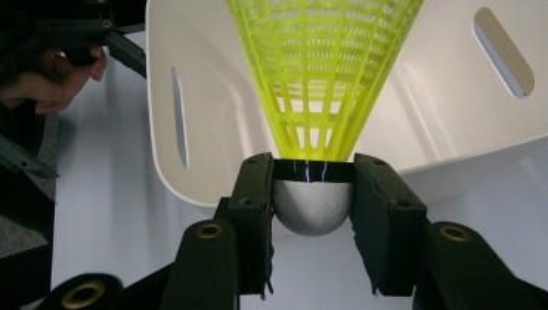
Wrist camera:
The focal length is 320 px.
[request] What's the distance between point (55, 139) and point (42, 194)? (in cm) No need to be exact. Spell it out.
[reply] Eleven centimetres
[request] Where along the depth axis is point (11, 223), counting from the camera? (in cm) No need to be exact. Spell it out.
[reply] One hundred three centimetres
[request] Give the 3D distance separating point (46, 93) and point (33, 270). (in cm) No need to be exact. Spell it out.
[reply] Thirty-five centimetres
[request] Which of point (3, 42) and point (55, 139) is at the front, depth-wise?
[reply] Point (3, 42)
[request] How much extra distance from the camera does point (42, 194) have compared with point (201, 186)? (in cm) No need to be exact. Spell it out.
[reply] Twenty centimetres
[request] Is point (33, 270) more in the foreground than point (46, 93)? (Y/N)
[reply] N
[request] What is the Euclidean distance between point (3, 42) and point (11, 223)? (in cm) No need to be exact. Spell it out.
[reply] One hundred eight centimetres
